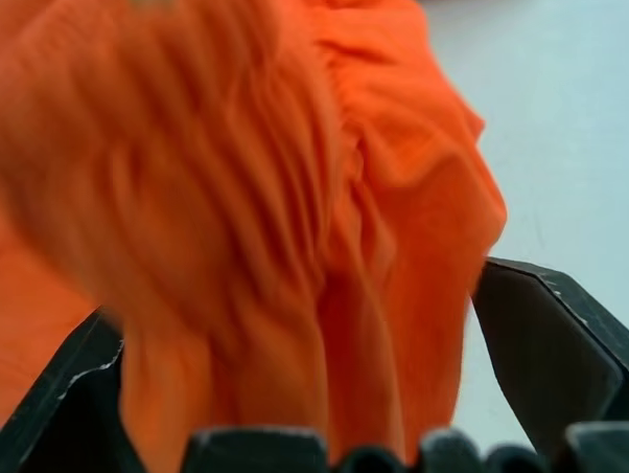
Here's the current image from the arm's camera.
The real-world distance between point (556,312) and point (393,152) is approximately 0.04 m.
The real-world distance between point (490,325) and point (376,102) is approximately 0.05 m.
The real-world distance between point (379,99) and point (405,201) is approximately 0.02 m.
Point (405,201) appears at a camera distance of 0.08 m.
Looking through the camera, point (556,312) is about 0.07 m away.
